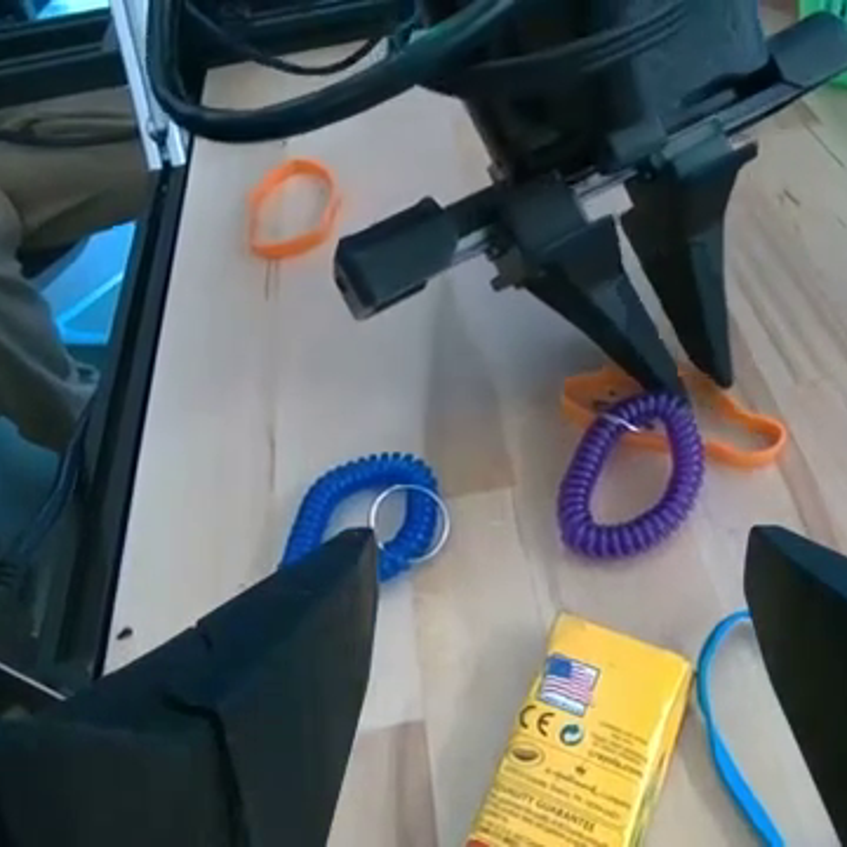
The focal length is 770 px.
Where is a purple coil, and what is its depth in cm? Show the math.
Position in the image: (596, 539)
Edges: (565, 476), (702, 476)
Size in pixels = 702 - 565 = 137 px
Physical size ≈ 4.2 cm
Depth = focal length * physical size / size in pixels = 770 * 4.2 / 137 = 23.6 cm
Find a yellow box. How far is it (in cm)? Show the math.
Position in the image: (579, 772)
Edges: (514, 728), (659, 782)
Size in pixels = sqrt((659 - 514)^2 + (782 - 728)^2) = 155 px
Physical size ≈ 3.7 cm
Depth = focal length * physical size / size in pixels = 770 * 3.7 / 155 = 18.4 cm
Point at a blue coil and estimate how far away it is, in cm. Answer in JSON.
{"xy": [391, 469], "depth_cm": 25.3}
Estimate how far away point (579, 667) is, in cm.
19.8
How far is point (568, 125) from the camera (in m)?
0.22
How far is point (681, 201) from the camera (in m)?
0.23
